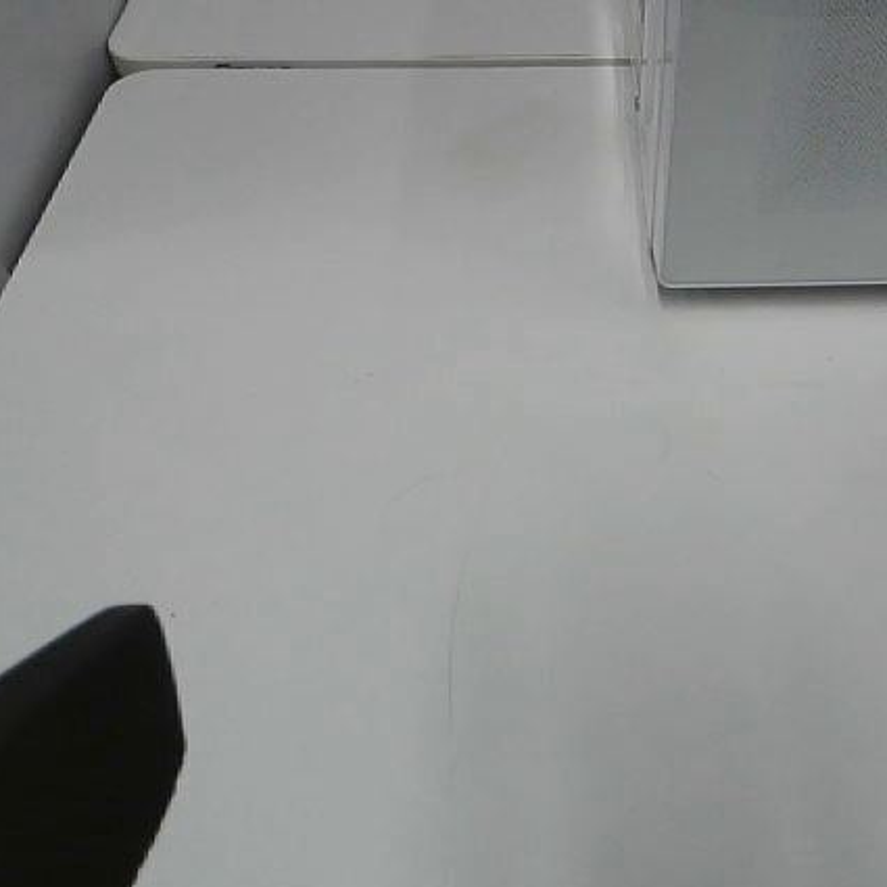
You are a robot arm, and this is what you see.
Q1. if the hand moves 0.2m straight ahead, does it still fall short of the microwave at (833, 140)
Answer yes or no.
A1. yes

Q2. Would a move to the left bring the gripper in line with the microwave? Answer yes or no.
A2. no

